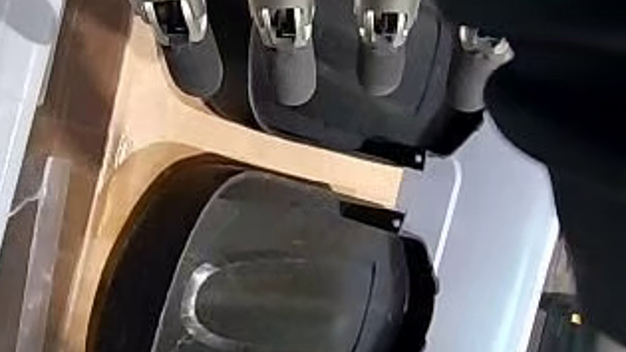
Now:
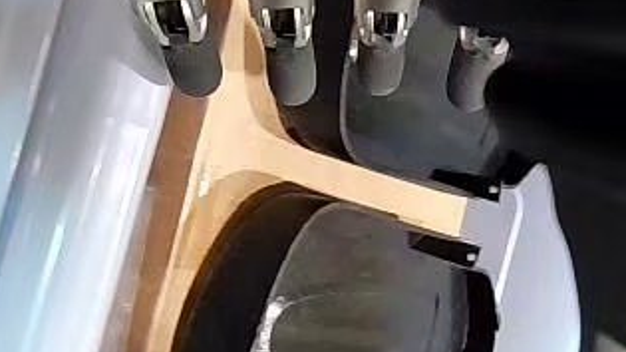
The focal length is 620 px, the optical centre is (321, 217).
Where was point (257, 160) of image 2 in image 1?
[176, 131]
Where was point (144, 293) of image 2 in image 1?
[63, 262]
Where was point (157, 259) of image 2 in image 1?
[76, 229]
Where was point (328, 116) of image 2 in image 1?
[241, 85]
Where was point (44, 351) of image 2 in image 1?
out of view
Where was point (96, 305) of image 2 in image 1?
out of view
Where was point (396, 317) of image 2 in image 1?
[330, 283]
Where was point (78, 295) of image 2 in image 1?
out of view
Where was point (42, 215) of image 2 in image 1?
out of view
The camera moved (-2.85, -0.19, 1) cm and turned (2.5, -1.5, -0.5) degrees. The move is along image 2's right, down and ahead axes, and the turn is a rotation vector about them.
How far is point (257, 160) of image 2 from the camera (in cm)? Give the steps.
Match in image 1: (176, 131)
Lens distortion: small
With the camera's turn undone = (176, 131) rotated by (-2.5, 1.5, 0.5) degrees = (194, 158)
Disparity in x = 194 - 257 = -63 px
Pixels from centre = 194 - 321 = -127 px
Depth = (focal length · move right - pixels from centre · move ahead) / disparity = (620 · (-2.85) - (-127) · 1) / (-63) = (-1767 - (-127)) / (-63) = -1640 / (-63) = 26.0 cm
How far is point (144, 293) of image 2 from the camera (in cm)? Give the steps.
Match in image 1: (63, 262)
Lens distortion: small
With the camera's turn undone = (63, 262) rotated by (-2.5, 1.5, 0.5) degrees = (80, 287)
Disparity in x = 80 - 144 = -64 px
Pixels from centre = 80 - 321 = -241 px
Depth = (focal length · move right - pixels from centre · move ahead) / disparity = (620 · (-2.85) - (-241) · 1) / (-64) = (-1767 - (-241)) / (-64) = -1526 / (-64) = 23.8 cm
